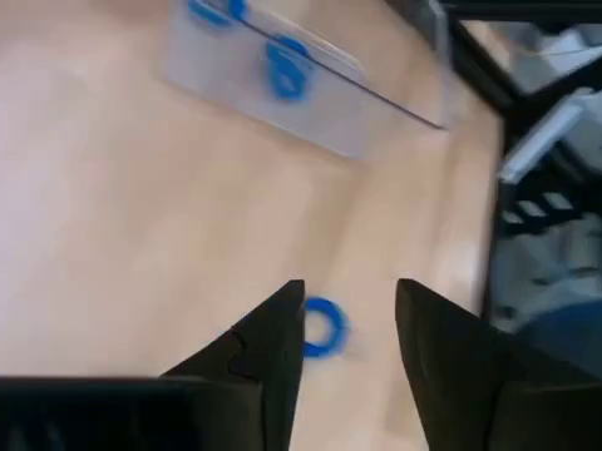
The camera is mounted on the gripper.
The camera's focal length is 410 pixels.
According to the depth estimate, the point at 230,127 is 343mm from the camera.
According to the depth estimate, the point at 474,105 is 579mm from the camera.
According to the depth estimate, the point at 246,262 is 314mm from the camera.
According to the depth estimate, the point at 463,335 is 74mm from the camera.
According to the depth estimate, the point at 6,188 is 245mm from the camera.
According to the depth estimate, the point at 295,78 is 382mm from the camera.
